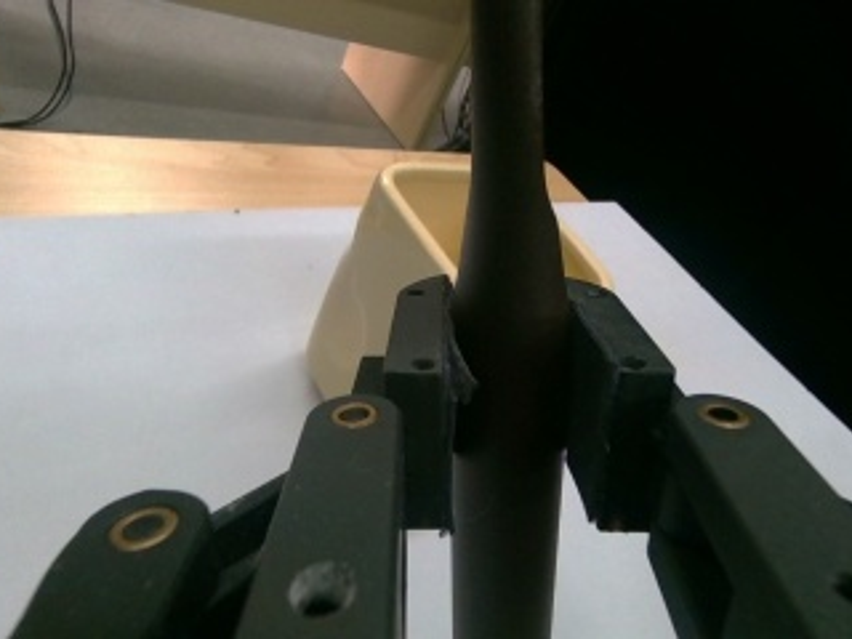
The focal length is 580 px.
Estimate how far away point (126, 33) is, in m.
1.788
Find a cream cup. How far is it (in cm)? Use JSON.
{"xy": [371, 286], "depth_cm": 22.2}
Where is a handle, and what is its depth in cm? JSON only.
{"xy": [515, 267], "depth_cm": 9.0}
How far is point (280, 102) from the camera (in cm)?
187.9
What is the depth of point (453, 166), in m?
0.247
